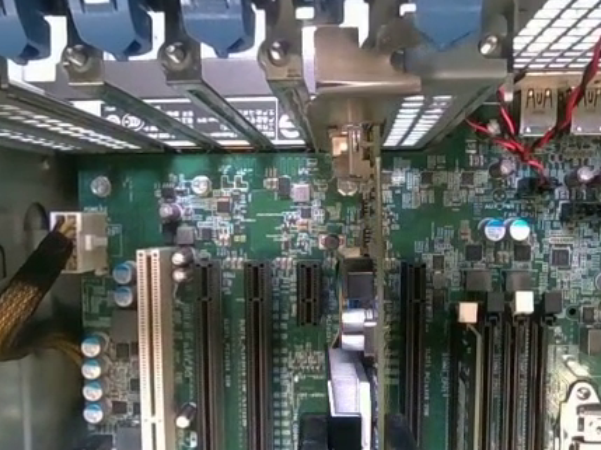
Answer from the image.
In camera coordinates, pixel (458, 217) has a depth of 21.3 centimeters.
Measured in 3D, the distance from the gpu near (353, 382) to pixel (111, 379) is 11.4 centimeters.
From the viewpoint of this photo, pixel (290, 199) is 21.9 centimeters away.
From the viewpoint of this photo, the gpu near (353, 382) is 16.1 centimeters away.
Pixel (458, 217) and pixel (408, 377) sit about 6.5 centimeters from each other.
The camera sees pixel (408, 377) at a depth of 21.4 centimeters.
